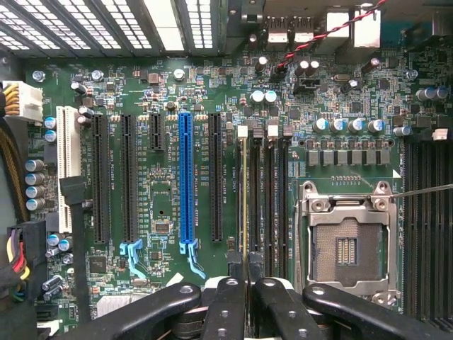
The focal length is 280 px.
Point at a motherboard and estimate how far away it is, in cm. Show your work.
Position in the image: (211, 159)
Edges: (33, 196), (403, 178)
Apparent size = √((403 − 33)² + (196 − 178)²) = 370 px
Physical size ≈ 26.8 cm
Depth = focal length × physical size / apparent size = 280 × 26.8 / 370 = 20.3 cm
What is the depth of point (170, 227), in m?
0.203
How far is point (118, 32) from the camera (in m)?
0.164
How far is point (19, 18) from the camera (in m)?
0.147
